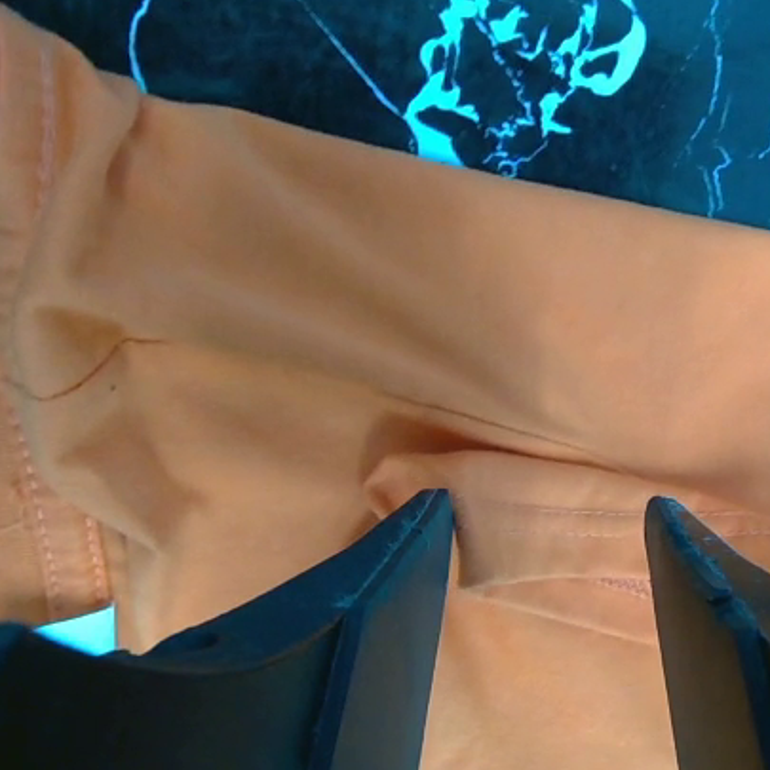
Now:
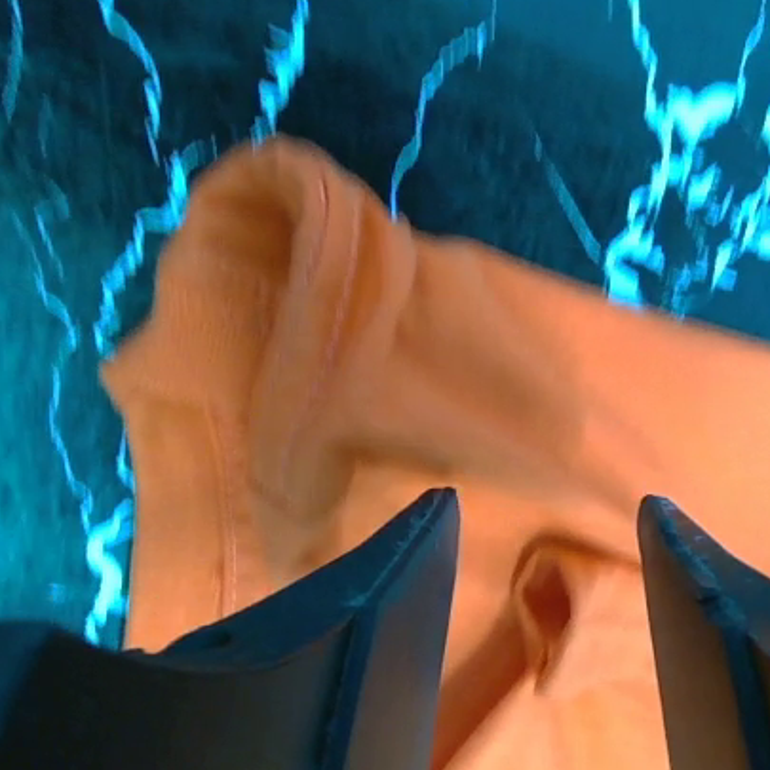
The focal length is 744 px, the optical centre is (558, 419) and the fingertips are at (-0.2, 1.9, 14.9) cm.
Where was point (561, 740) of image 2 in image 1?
[462, 650]
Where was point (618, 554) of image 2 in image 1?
[484, 440]
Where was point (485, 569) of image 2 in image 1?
[325, 467]
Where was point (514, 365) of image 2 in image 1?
[307, 237]
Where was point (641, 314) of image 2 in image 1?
[465, 179]
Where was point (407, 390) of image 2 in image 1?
[175, 274]
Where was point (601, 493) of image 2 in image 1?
[443, 374]
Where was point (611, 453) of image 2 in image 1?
[451, 332]
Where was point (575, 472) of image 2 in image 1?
[405, 352]
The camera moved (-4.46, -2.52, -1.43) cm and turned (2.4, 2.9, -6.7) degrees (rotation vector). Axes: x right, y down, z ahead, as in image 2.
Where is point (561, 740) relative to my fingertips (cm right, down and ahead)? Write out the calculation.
In image 1: (462, 650)
Lens distortion: small
Without the rotation = (462, 650) rotated by (-2.4, -2.9, 6.7) degrees = (393, 671)
Parallax in x = 393 - 561 = -168 px
Pixels from centre = 393 - 558 = -165 px
Depth = (focal length * move right - pixels from centre * move ahead) / parallax = (744 * (-4.46) - (-165) * (-1.43)) / (-168) = (-3318.24 - 235.95) / (-168) = -3554.19 / (-168) = 21.2 cm
Right of the camera = (x - centre x) * depth / focal length = (561 - 558) * 21.2 / 744 = 0.1 cm
Down from the camera = (y - centre y) * depth / focal length = (740 - 419) * 21.2 / 744 = 9.1 cm
From the fingertips = (right, down, depth) - fingertips = (0.1, 9.1, 21.2) - (-0.2, 1.9, 14.9) = (0.3, 7.2, 6.3) cm
If I closed now, would that point be between the fingertips? no
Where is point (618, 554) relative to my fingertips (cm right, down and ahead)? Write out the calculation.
In image 1: (484, 440)
Lens distortion: small
Without the rotation = (484, 440) rotated by (-2.4, -2.9, 6.7) degrees = (442, 460)
Parallax in x = 442 - 618 = -176 px
Pixels from centre = 442 - 558 = -116 px
Depth = (focal length * move right - pixels from centre * move ahead) / parallax = (744 * (-4.46) - (-116) * (-1.43)) / (-176) = (-3318.24 - 165.88) / (-176) = -3484.12 / (-176) = 19.8 cm
Right of the camera = (x - centre x) * depth / focal length = (618 - 558) * 19.8 / 744 = 1.6 cm
Down from the camera = (y - centre y) * depth / focal length = (554 - 419) * 19.8 / 744 = 3.6 cm
From the fingertips = (right, down, depth) - fingertips = (1.6, 3.6, 19.8) - (-0.2, 1.9, 14.9) = (1.8, 1.7, 4.9) cm
If I closed now, would that point be between the fingertips? no
